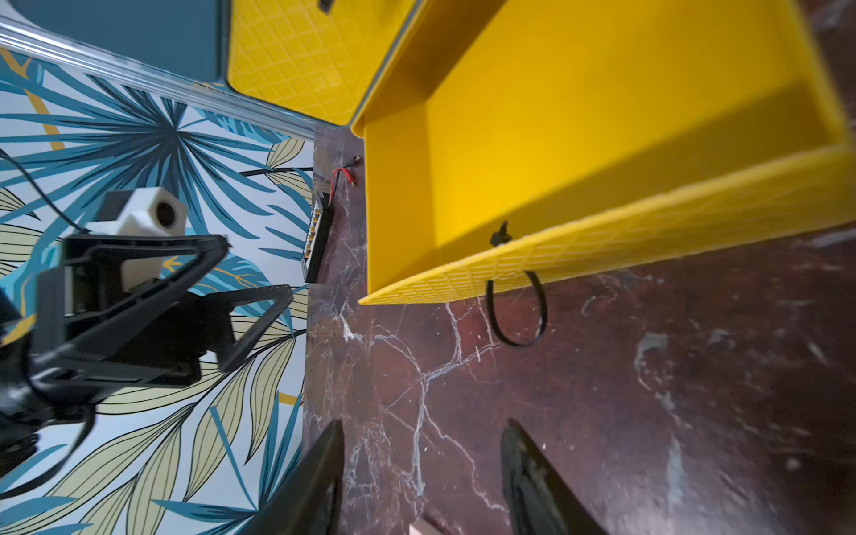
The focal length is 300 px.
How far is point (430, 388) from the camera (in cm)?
23.3
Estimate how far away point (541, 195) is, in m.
0.16
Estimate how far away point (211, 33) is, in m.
0.14
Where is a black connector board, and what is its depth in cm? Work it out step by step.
Pixel: (322, 210)
Edges: (308, 282), (325, 193)
Apparent span = sqrt((325 - 308)^2 + (282 - 193)^2) = 91 px
Actual span: about 15.3 cm
Depth = focal length * actual span / apparent span = 300 * 15.3 / 91 = 50.4 cm
